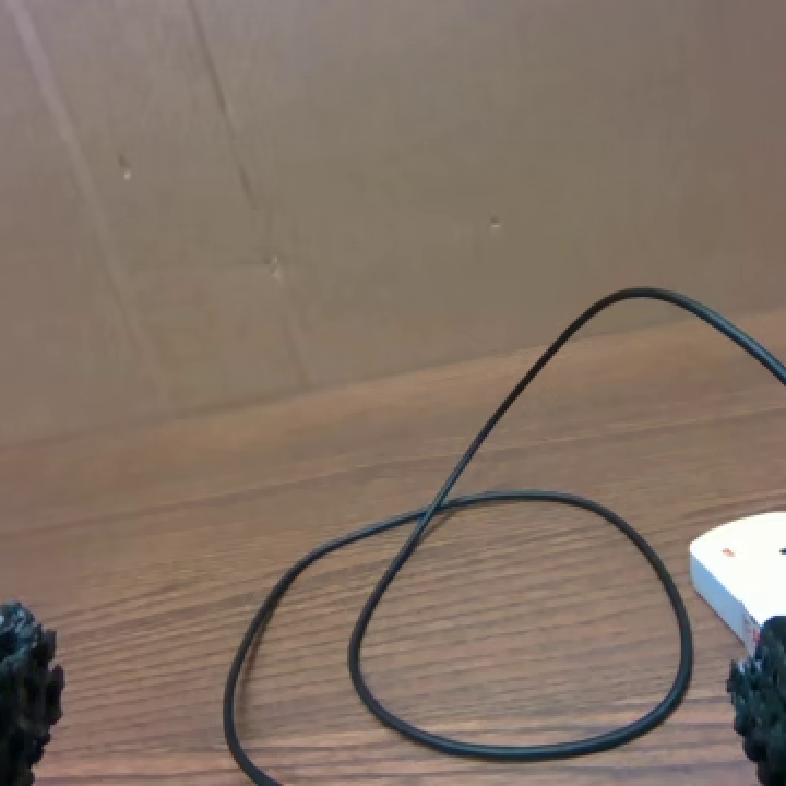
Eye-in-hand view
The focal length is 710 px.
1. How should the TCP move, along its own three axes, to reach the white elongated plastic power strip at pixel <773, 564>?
Right 6.1 inches; down 4.9 inches; forward 6.9 inches
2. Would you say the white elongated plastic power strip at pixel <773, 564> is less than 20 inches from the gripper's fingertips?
Yes
